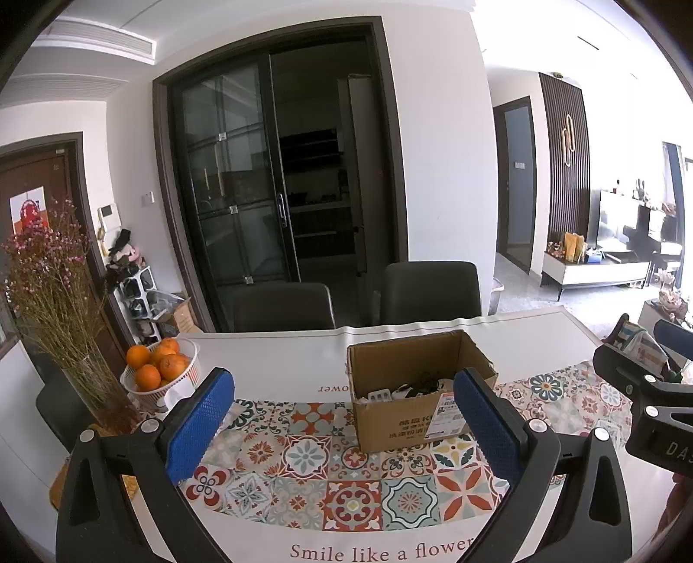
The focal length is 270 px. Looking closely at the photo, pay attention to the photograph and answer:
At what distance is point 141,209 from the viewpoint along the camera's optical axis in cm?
148.2

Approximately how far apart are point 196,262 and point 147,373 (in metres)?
1.458

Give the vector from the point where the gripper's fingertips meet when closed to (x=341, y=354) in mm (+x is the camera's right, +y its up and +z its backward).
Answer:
(-4, -128, -583)

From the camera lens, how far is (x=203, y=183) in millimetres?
1524

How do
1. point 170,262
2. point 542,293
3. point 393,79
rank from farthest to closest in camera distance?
point 542,293 → point 170,262 → point 393,79

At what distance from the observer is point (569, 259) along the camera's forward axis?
1.911 m

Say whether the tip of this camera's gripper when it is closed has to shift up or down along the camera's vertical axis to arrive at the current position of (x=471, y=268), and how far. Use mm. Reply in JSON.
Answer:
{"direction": "up", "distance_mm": 131}

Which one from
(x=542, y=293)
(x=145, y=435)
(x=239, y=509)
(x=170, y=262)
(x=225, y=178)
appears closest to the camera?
(x=145, y=435)

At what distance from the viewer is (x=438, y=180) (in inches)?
53.36

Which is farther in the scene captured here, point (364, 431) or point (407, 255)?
point (407, 255)

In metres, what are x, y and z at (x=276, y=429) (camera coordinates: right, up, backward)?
(-0.140, -0.284, -0.499)

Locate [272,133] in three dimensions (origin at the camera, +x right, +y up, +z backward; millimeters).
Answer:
(-434, 983, -1368)

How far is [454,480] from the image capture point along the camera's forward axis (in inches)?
13.58

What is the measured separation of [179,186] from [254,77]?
90.6cm

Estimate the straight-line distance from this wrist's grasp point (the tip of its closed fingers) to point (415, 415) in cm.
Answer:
31.2

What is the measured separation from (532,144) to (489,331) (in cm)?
271.3

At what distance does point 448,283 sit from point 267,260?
49.63 inches

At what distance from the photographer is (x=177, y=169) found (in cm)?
144.8

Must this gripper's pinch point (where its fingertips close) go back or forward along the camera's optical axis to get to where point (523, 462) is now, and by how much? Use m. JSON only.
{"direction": "back", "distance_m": 0.077}

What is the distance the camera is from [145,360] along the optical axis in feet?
1.913

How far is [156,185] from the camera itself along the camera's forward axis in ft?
4.629

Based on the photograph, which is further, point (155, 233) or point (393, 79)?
point (155, 233)

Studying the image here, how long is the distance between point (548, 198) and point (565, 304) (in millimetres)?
1090

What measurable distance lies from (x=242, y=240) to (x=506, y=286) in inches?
101.56

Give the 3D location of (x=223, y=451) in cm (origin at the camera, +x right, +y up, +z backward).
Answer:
(-24.9, -32.4, -44.2)

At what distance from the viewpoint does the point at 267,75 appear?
3.903 ft

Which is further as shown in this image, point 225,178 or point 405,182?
point 225,178
